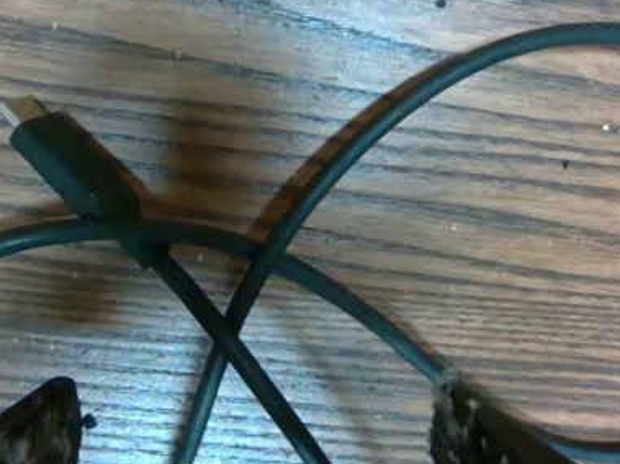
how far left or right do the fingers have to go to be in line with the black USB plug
left: 4.0 cm
